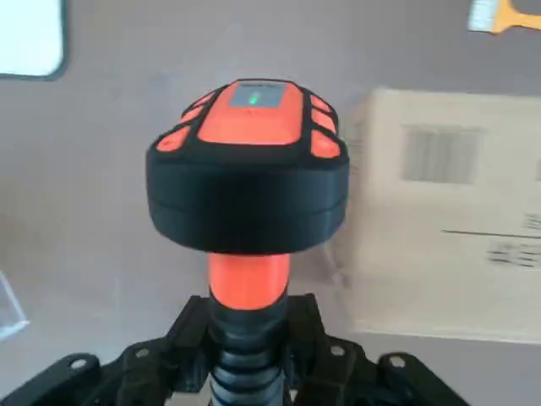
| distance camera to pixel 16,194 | 508 mm |
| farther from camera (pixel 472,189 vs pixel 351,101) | pixel 351,101 |
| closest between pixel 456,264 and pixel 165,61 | pixel 456,264 |
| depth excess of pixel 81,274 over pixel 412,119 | 286 mm |
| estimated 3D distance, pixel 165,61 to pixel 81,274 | 360 mm |
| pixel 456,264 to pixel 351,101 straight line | 284 mm |
